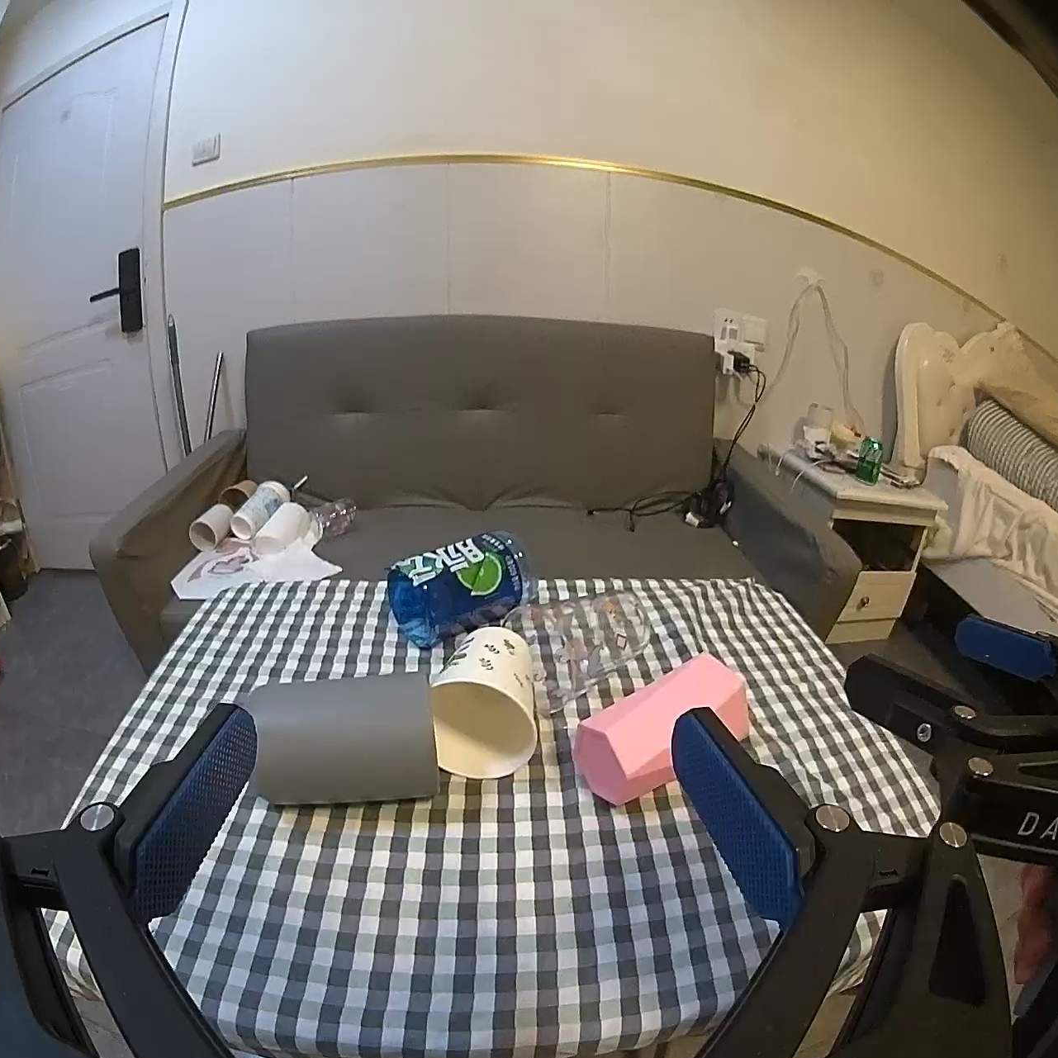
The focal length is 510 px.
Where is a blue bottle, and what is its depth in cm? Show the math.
Pixel: (461, 586)
Endpoints: (391, 612), (529, 562)
Size in pixels = √((529 − 391)² + (612 − 562)²) = 147 px
True size ≈ 11.8 cm
Distance = focal length × true size ÷ size in pixels = 510 × 11.8 ÷ 147 = 40.9 cm
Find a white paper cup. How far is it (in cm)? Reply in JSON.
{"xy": [208, 531], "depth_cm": 99.3}
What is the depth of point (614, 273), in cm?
107.2
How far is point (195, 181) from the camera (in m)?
0.94
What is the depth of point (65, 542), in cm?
146.1
